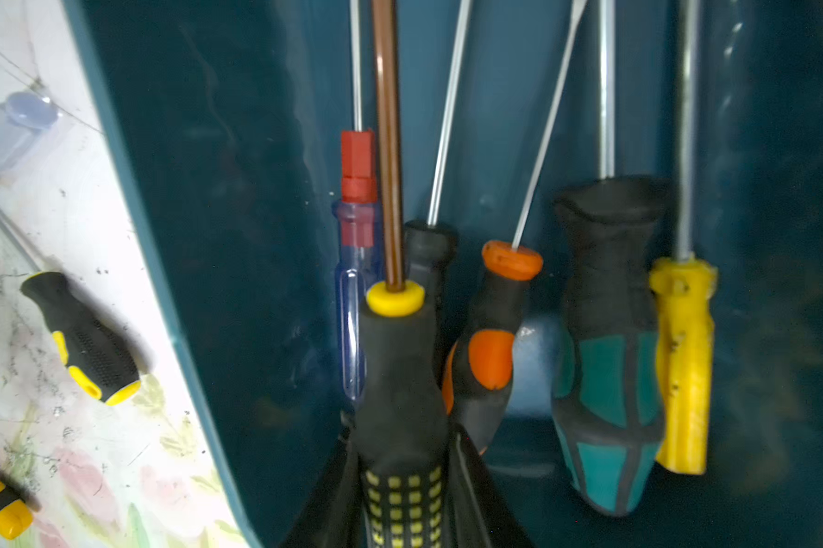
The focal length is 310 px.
Question: How far in the gripper's pointing direction does the screwdriver located at (97, 359) lie beyond the fingertips? Tell me briefly.
Answer: 6.9 centimetres or so.

Question: Figure out whether the screwdriver located at (97, 359) lies left or right of the hand. Tell me briefly.
Answer: Should be left.

